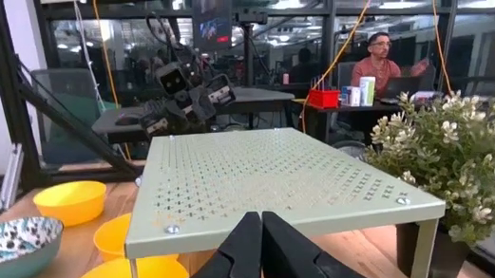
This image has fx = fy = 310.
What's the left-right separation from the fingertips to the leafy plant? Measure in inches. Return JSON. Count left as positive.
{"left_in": -7.8}
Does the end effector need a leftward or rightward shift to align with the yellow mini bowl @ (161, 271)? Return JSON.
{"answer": "left"}
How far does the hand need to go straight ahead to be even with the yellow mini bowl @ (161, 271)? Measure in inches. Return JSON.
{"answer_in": 7.7}
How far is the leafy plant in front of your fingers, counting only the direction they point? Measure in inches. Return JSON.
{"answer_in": 7.1}
